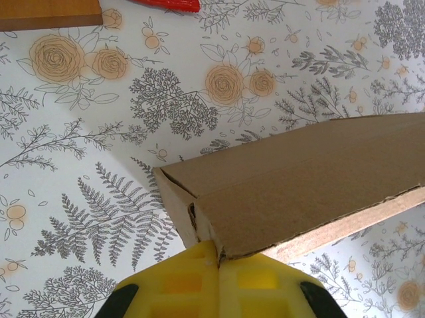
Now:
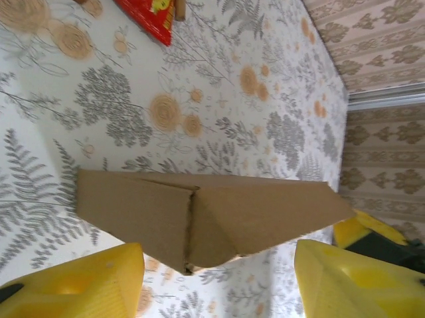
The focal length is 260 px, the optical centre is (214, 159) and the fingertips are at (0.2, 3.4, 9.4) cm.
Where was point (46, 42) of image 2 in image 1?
[91, 77]
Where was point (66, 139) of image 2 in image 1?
[140, 153]
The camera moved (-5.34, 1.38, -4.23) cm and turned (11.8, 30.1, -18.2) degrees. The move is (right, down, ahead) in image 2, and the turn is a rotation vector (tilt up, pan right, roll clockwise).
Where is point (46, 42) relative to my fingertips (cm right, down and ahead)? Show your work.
Same point in image 1: (91, 77)
Lens distortion: small
Without the rotation = (91, 77) rotated by (-11.8, -30.1, 18.2) degrees = (-88, 33)
Shift in x = -88 - 46 = -134 px
Pixels from centre = -88 - 214 = -302 px
Depth = (focal length * move right - pixels from centre * move ahead) / shift = (260 * (-5.34) - (-302) * (-4.23)) / (-134) = (-1388.4 - 1277.46) / (-134) = -2665.86 / (-134) = 19.9 cm
Right of the camera ~ -13.1 cm
Down from the camera ~ -9.1 cm
From the fingertips = (right, down, depth) - fingertips = (-13.1, -9.1, 19.9) - (0.2, 3.4, 9.4) = (-13.3, -12.5, 10.5) cm
Between the fingers? no
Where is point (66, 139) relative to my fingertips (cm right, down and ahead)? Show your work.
Same point in image 1: (140, 153)
Lens distortion: small
Without the rotation = (140, 153) rotated by (-11.8, -30.1, 18.2) degrees = (-55, 156)
Shift in x = -55 - 66 = -121 px
Pixels from centre = -55 - 214 = -269 px
Depth = (focal length * move right - pixels from centre * move ahead) / shift = (260 * (-5.34) - (-269) * (-4.23)) / (-121) = (-1388.4 - 1137.87) / (-121) = -2526.27 / (-121) = 20.9 cm
Right of the camera ~ -12.1 cm
Down from the camera ~ -1.6 cm
From the fingertips = (right, down, depth) - fingertips = (-12.1, -1.6, 20.9) - (0.2, 3.4, 9.4) = (-12.3, -5.0, 11.5) cm
Between the fingers? no
